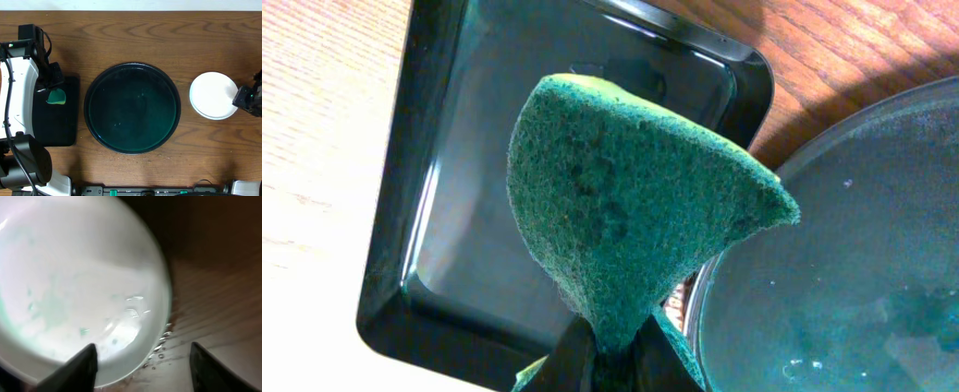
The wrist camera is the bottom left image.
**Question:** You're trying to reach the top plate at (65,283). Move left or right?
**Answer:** left

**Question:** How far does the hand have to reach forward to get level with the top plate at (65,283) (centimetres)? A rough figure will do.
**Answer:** 8 cm

